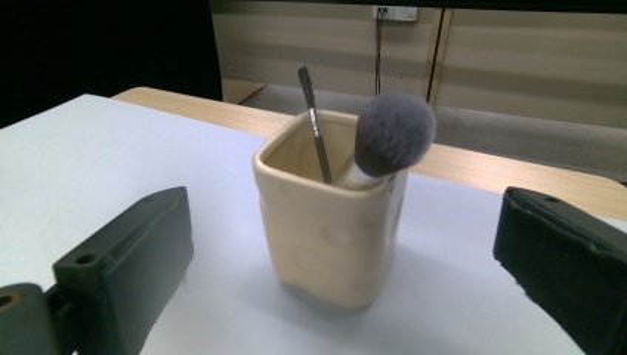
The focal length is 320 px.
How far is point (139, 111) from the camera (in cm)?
50.4
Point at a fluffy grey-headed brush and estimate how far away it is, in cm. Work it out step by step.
Position in the image: (394, 135)
Edges: (356, 132), (420, 157)
Span in pixels = √((420 − 356)² + (157 − 132)²) = 69 px
Real span ≈ 2.9 cm
Distance from the camera = focal length × real span ÷ span in pixels = 320 × 2.9 ÷ 69 = 13.4 cm
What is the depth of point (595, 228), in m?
0.068
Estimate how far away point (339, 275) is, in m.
0.197
